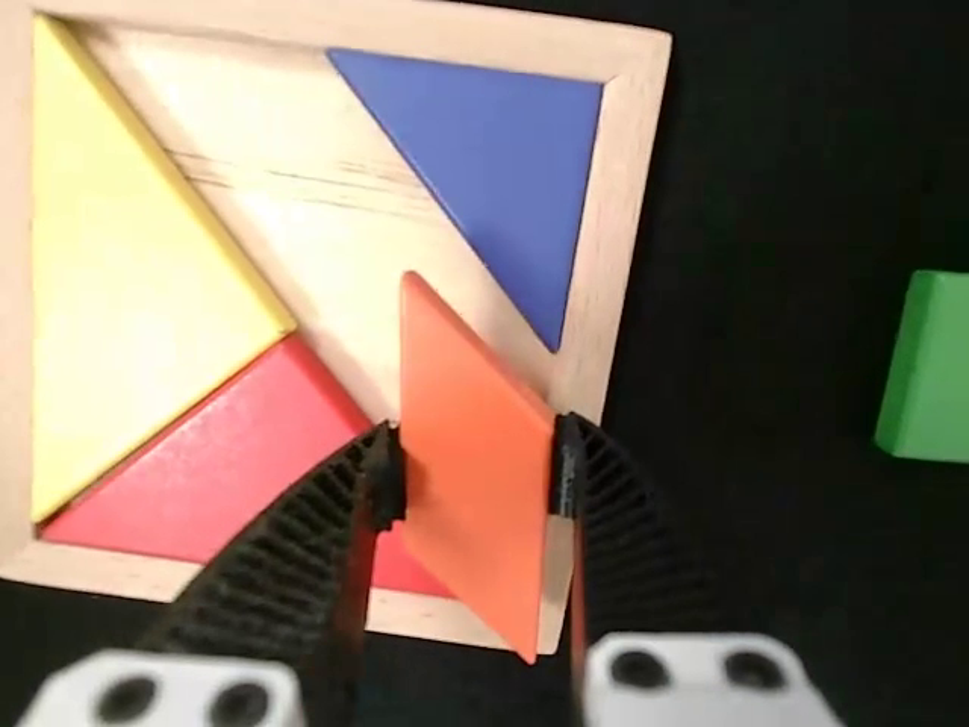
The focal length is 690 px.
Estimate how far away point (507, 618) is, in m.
0.122
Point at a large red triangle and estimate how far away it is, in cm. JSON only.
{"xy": [214, 468], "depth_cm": 13.6}
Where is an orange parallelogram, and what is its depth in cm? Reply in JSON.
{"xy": [473, 514], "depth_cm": 11.8}
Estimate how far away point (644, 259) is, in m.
0.131
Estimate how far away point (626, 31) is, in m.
0.116
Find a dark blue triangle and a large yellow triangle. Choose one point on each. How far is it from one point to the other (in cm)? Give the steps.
Dark blue triangle: at (486, 167), depth ≈ 12.2 cm
Large yellow triangle: at (135, 287), depth ≈ 12.9 cm
Difference across the image ≈ 6.9 cm
Depth difference = 12.9 - 12.2 = 0.7 cm
Straight-line distance = sqrt(difference across the image^2 + depth difference^2) = sqrt(6.9^2 + 0.7^2) = 6.9 cm
